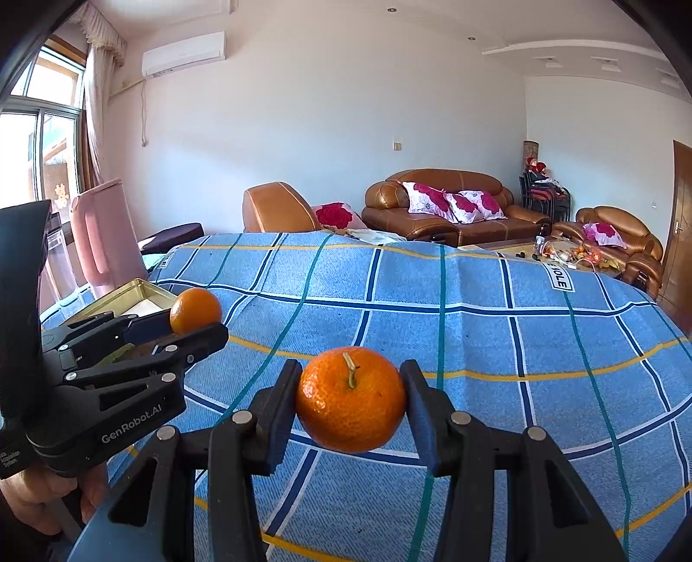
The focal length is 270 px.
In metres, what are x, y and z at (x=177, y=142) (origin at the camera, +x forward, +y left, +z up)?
(1.704, 1.531, 1.386)

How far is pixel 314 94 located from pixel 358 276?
2.548m

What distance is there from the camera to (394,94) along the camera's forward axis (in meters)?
2.185

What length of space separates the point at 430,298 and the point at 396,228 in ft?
6.252

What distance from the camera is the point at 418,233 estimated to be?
1915 mm

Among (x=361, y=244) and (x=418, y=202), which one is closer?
(x=361, y=244)

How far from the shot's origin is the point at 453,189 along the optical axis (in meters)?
2.539

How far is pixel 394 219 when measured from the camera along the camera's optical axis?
6.956 feet

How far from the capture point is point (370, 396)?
0.295 ft

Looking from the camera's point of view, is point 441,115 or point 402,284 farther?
point 441,115

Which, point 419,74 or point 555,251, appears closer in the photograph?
point 555,251

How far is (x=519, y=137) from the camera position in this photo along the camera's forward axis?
294.3cm

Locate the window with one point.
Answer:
(39, 143)

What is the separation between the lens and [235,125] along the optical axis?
1856 millimetres

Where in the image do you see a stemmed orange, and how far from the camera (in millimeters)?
(351, 399), 88 millimeters

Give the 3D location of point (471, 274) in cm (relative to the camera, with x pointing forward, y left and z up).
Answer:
(27.4, -13.6, 2.6)

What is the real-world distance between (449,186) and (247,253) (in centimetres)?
273.3

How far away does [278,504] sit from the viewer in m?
0.119

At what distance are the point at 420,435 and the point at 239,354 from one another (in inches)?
8.32
